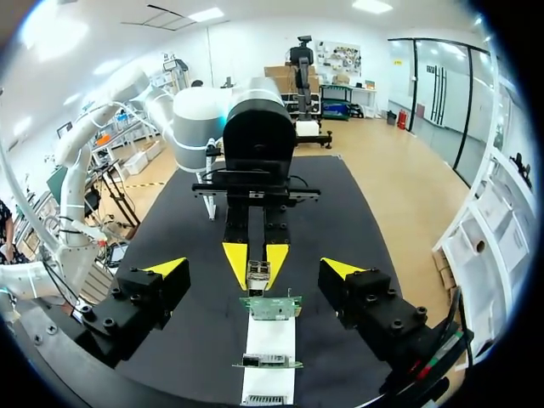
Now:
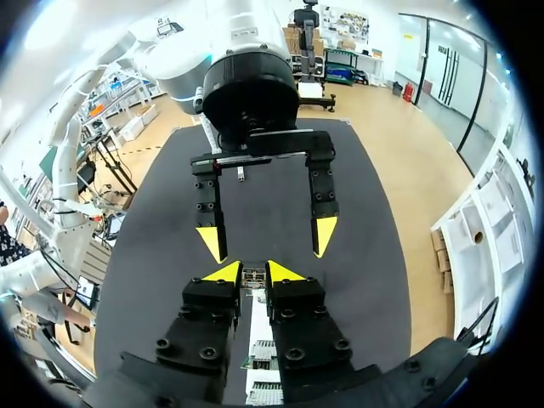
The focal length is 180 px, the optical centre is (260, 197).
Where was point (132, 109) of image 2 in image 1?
[136, 143]
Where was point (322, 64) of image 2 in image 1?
[318, 101]
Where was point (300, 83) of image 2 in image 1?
[297, 122]
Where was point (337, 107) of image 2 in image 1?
[333, 143]
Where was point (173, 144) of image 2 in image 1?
[177, 181]
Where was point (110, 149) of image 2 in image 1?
[116, 180]
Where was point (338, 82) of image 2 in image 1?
[335, 118]
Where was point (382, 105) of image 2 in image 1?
[377, 137]
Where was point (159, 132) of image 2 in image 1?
[162, 168]
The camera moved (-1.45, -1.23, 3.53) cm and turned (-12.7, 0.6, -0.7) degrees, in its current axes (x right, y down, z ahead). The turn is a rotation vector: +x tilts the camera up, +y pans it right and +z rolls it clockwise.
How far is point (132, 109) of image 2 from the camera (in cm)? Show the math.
Same point in image 1: (136, 143)
Lens distortion: too large to triangulate
Depth ≈ 346.0 cm
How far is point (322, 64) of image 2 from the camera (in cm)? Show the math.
Same point in image 1: (318, 101)
Lens distortion: too large to triangulate
Depth ≈ 242.1 cm
